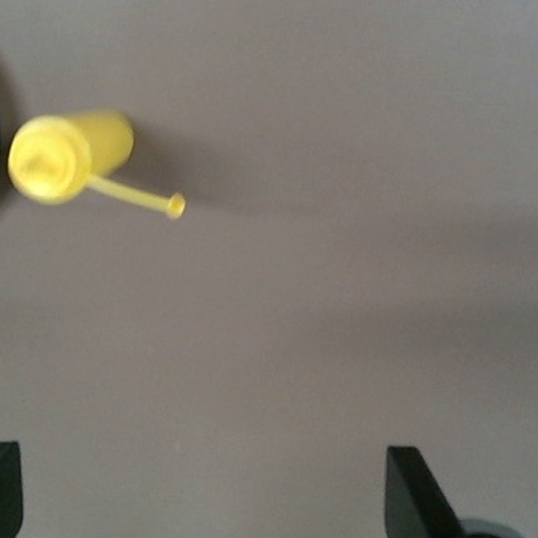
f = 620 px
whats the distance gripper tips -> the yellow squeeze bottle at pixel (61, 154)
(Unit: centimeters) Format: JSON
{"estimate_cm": 24.1}
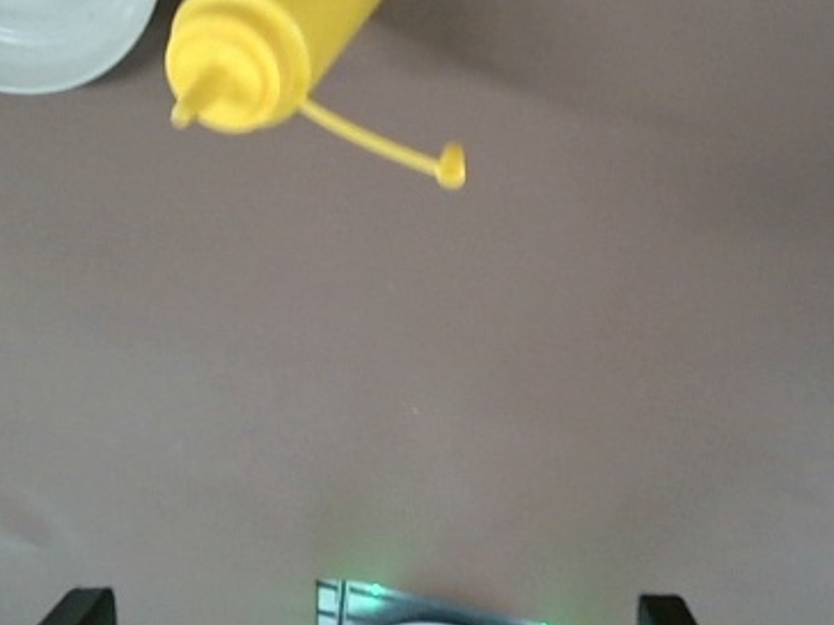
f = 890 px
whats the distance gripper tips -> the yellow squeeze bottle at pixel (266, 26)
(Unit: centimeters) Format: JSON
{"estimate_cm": 18.6}
